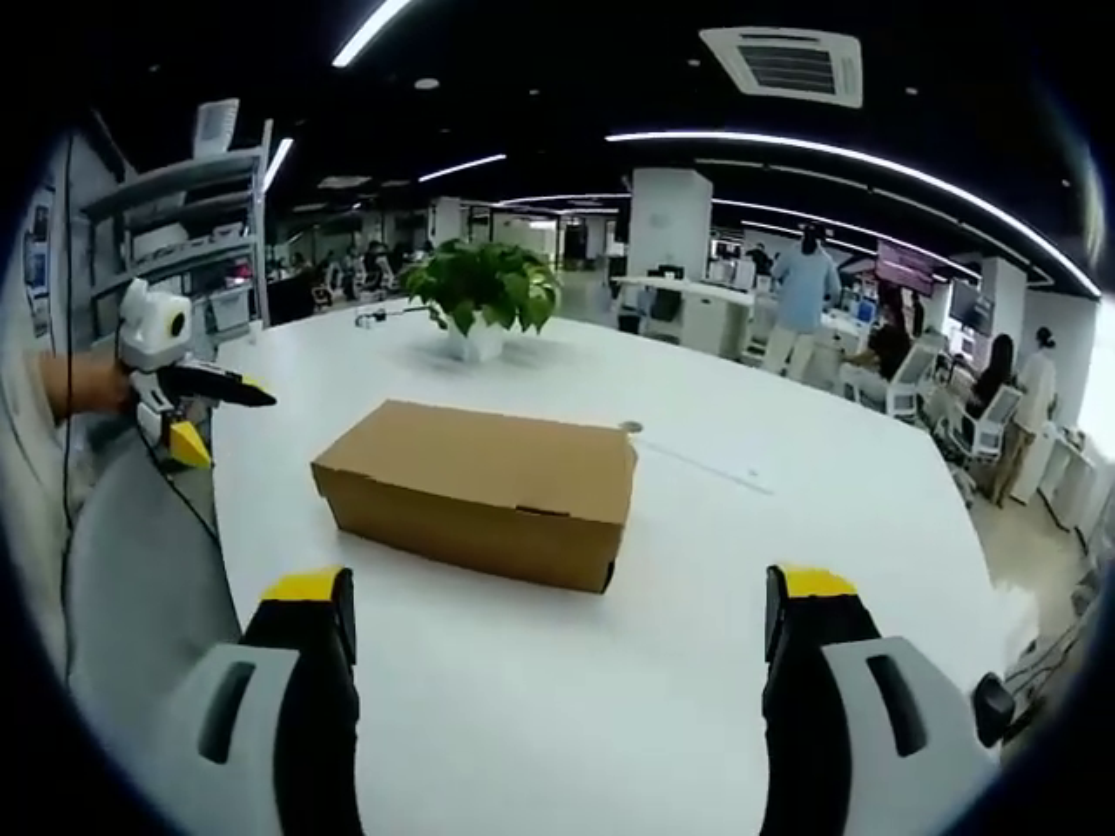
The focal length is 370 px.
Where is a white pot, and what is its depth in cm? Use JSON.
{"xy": [481, 347], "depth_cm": 84.9}
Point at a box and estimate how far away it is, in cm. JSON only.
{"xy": [485, 492], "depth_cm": 28.5}
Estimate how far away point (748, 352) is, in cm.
281.9
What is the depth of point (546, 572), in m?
0.30
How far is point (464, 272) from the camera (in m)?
0.72
